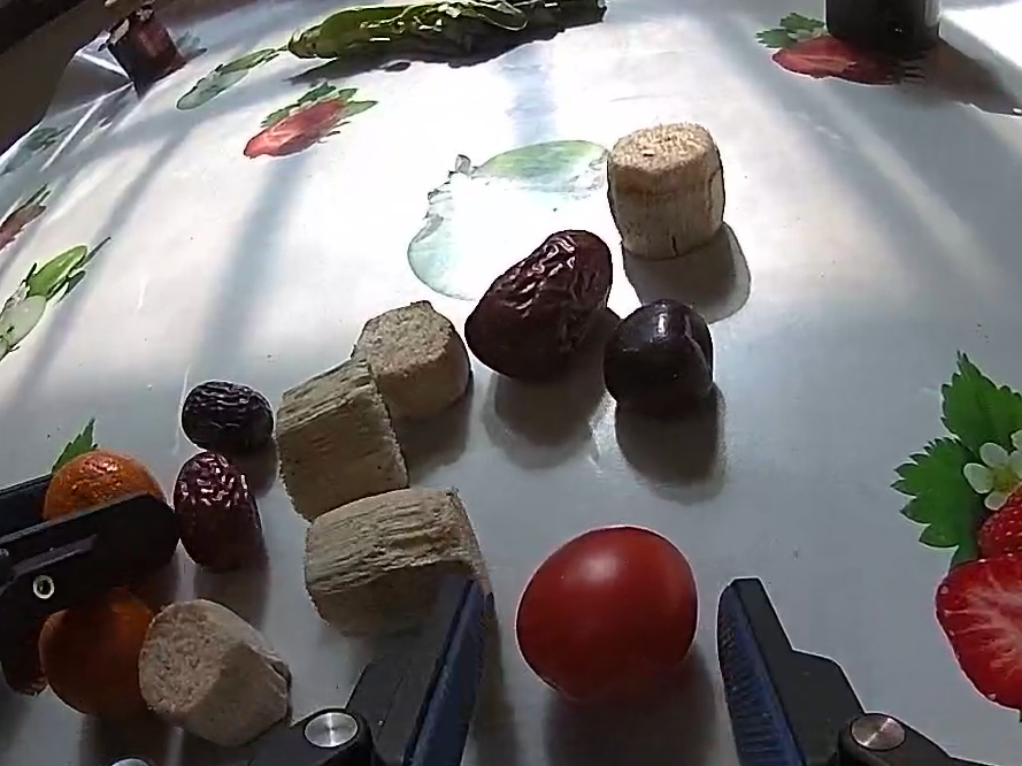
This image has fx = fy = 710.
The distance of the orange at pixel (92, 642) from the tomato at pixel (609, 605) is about 11 cm.
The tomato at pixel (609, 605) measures 3 cm across.
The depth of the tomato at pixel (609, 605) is 11 cm.
